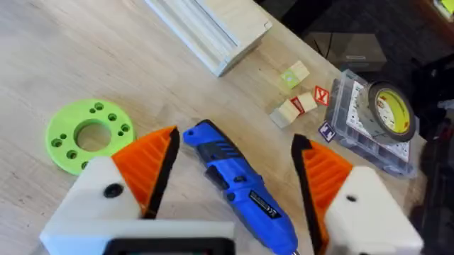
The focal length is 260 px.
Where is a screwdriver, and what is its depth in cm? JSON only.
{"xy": [245, 191], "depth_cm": 31.3}
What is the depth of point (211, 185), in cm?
34.4
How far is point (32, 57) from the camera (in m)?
0.305
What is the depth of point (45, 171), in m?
0.277
